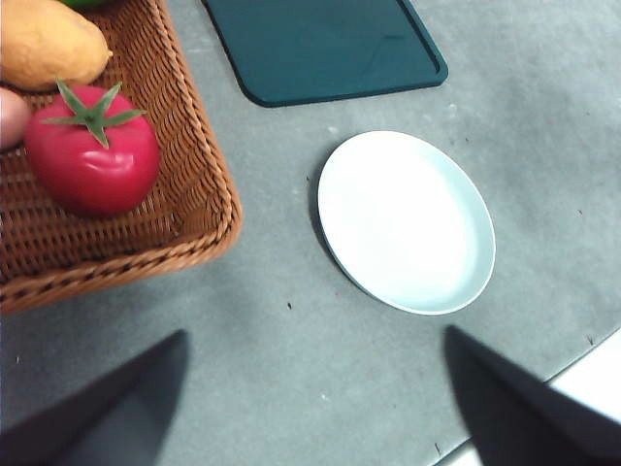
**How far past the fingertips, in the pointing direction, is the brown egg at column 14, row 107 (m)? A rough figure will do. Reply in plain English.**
The remaining forward travel before the fingers are even with the brown egg at column 14, row 107 is 0.20 meters.

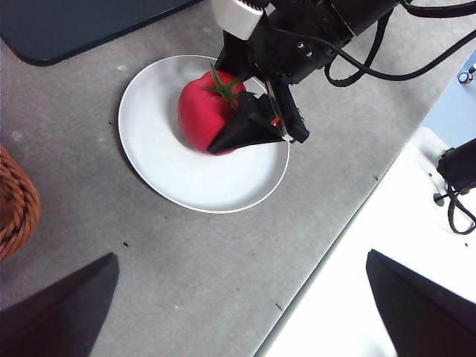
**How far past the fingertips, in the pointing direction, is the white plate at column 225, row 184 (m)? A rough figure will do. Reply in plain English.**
The remaining forward travel before the fingers are even with the white plate at column 225, row 184 is 0.23 meters.

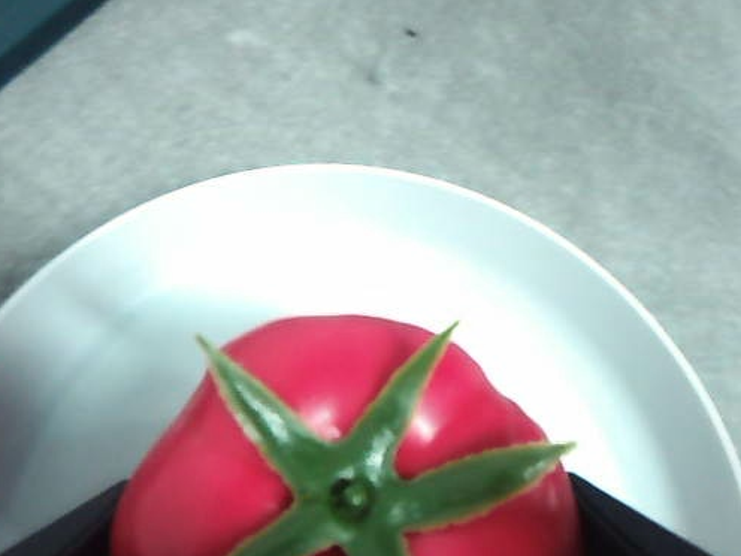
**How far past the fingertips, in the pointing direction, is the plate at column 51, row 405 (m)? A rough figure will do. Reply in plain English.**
The remaining forward travel before the fingers are even with the plate at column 51, row 405 is 0.03 meters.

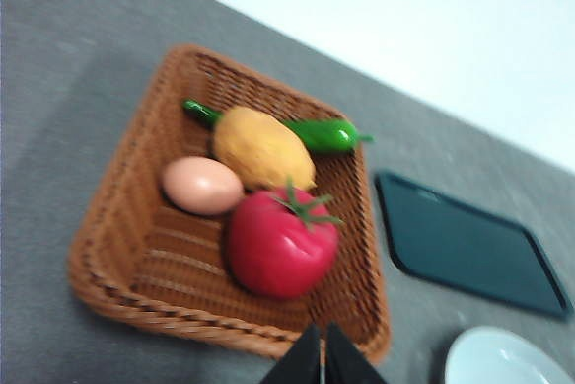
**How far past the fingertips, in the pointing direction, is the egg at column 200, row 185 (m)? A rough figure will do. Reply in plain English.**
The remaining forward travel before the fingers are even with the egg at column 200, row 185 is 0.21 meters.

